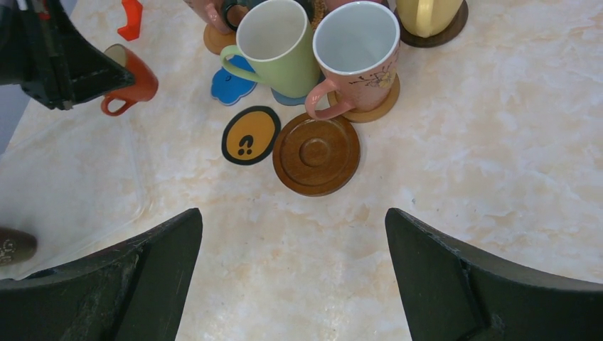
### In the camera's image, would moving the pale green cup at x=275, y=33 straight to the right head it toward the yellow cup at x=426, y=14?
yes

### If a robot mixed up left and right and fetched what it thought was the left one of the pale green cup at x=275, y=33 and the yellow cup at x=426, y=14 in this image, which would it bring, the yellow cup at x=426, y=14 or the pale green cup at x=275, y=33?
the yellow cup

